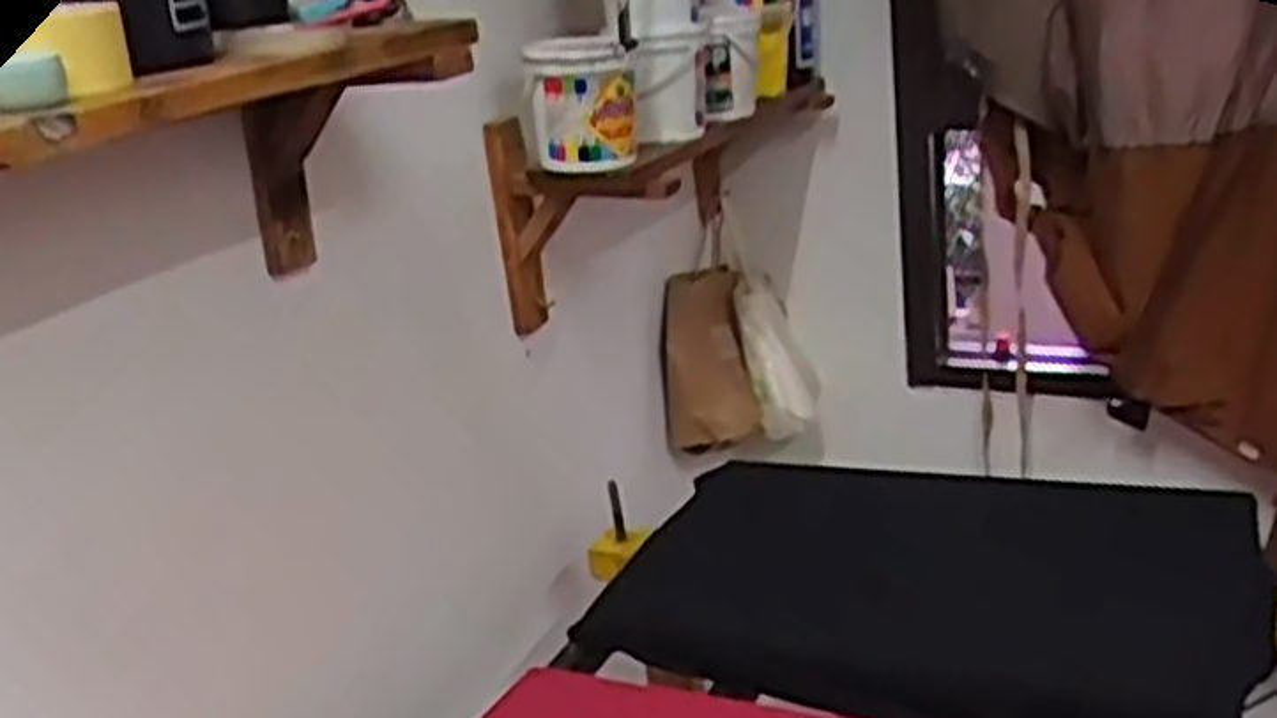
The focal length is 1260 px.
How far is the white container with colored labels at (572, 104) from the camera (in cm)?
131.7
